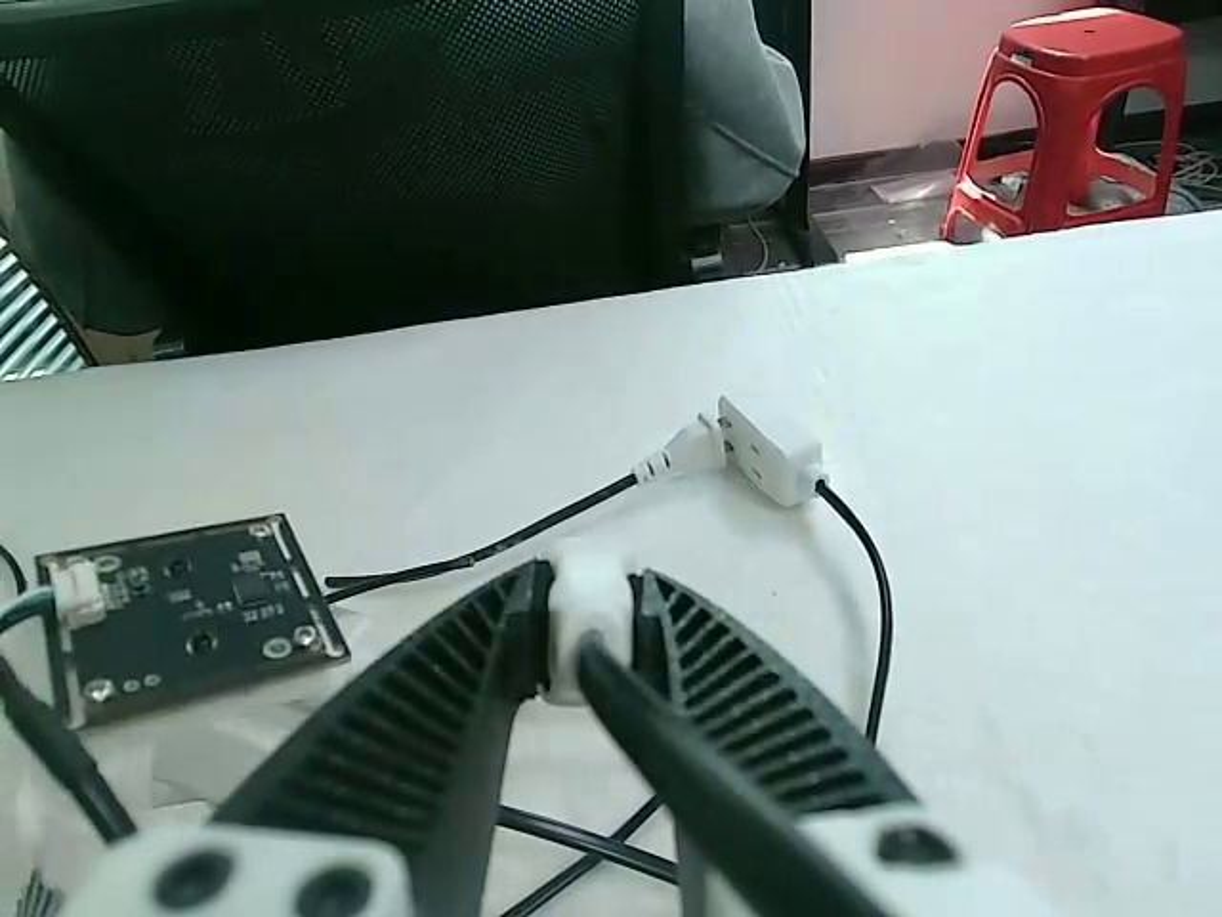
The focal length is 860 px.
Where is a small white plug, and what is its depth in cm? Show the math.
Position in the image: (581, 606)
Edge pixels: (548, 625), (630, 632)
Apparent span = √((630 − 548)² + (632 − 625)²) = 82 px
Actual span ≈ 1.2 cm
Distance from the camera = focal length × actual span / apparent span = 860 × 1.2 / 82 = 12.6 cm
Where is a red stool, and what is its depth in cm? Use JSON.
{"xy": [1081, 86], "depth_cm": 126.8}
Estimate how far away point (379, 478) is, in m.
0.389
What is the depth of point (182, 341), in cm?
75.8
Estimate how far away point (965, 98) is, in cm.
190.0
